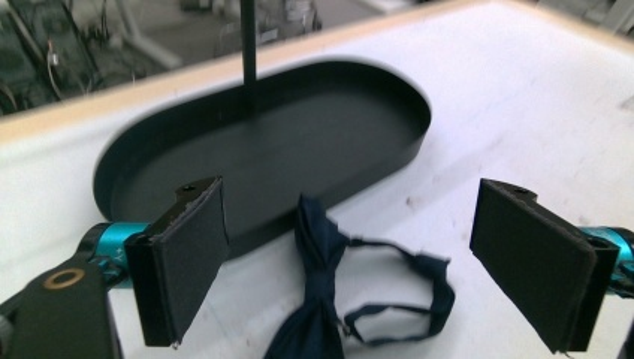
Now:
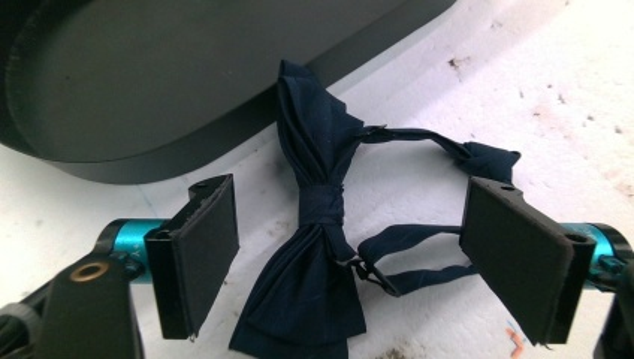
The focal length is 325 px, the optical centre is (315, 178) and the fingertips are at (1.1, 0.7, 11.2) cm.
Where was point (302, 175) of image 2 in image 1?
[308, 265]
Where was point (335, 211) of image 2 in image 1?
[329, 291]
